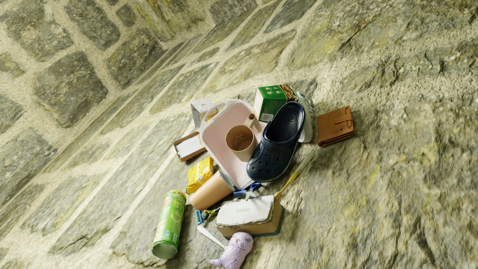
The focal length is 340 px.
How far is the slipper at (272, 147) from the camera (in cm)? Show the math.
Edge pixels: (297, 102), (259, 182)
Physical span across the view ~ 24.5 cm
Span in pixels = sqrt((297 - 259)**2 + (182 - 102)**2) = 89 px
Depth = focal length * physical span / span in pixels = 340 * 24.5 / 89 = 93.6 cm
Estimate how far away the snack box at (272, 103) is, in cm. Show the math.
Edge pixels: (254, 99), (297, 99)
Physical span across the view ~ 13.4 cm
Span in pixels = 297 - 254 = 43 px
Depth = focal length * physical span / span in pixels = 340 * 13.4 / 43 = 106.0 cm
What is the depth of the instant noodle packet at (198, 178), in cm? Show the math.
Edge pixels: (186, 187), (213, 162)
Physical span across the view ~ 12.5 cm
Span in pixels = sqrt((213 - 186)**2 + (187 - 162)**2) = 37 px
Depth = focal length * physical span / span in pixels = 340 * 12.5 / 37 = 114.9 cm
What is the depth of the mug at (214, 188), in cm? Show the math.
Edge pixels: (194, 207), (228, 178)
Physical span across the view ~ 13.4 cm
Span in pixels = sqrt((228 - 194)**2 + (207 - 178)**2) = 45 px
Depth = focal length * physical span / span in pixels = 340 * 13.4 / 45 = 101.2 cm
